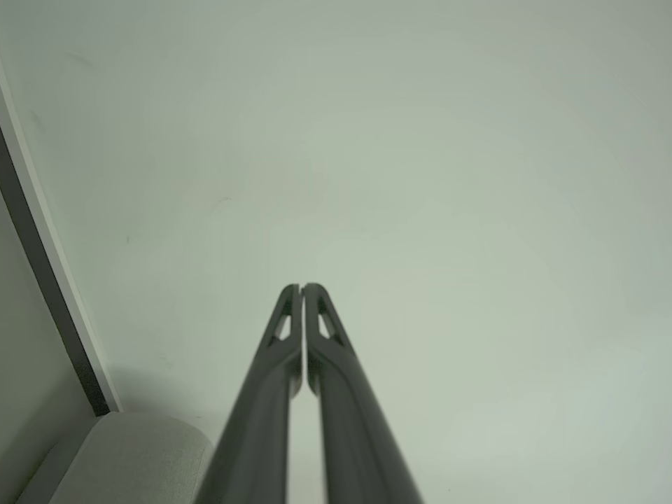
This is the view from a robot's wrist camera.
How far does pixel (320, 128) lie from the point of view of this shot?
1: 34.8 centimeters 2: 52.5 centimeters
2
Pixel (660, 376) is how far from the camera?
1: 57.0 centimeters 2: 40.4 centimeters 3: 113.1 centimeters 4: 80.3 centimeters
4
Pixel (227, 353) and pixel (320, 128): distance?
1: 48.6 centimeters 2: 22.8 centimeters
1
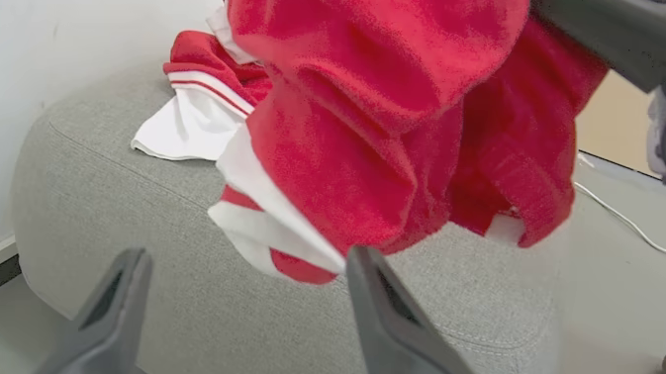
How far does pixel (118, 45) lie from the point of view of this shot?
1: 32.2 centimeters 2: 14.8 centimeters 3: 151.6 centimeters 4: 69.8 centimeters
4
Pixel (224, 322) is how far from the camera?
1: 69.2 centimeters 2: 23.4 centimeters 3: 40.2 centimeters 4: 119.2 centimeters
3
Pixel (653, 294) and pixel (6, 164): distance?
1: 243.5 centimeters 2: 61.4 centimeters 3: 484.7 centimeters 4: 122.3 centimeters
4
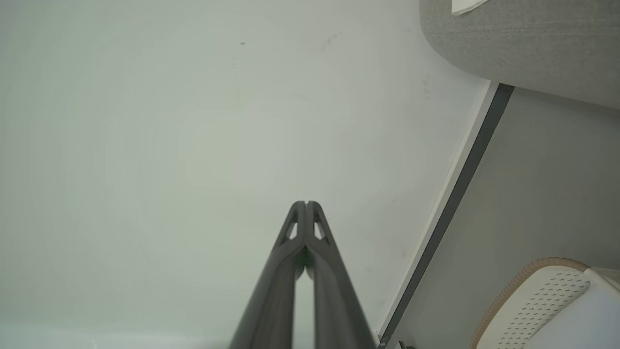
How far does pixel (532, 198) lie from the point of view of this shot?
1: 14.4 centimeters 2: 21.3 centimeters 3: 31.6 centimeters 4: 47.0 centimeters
4
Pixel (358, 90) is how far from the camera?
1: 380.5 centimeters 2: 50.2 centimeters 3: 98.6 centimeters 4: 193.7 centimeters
2
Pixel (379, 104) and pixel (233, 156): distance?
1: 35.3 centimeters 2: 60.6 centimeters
1
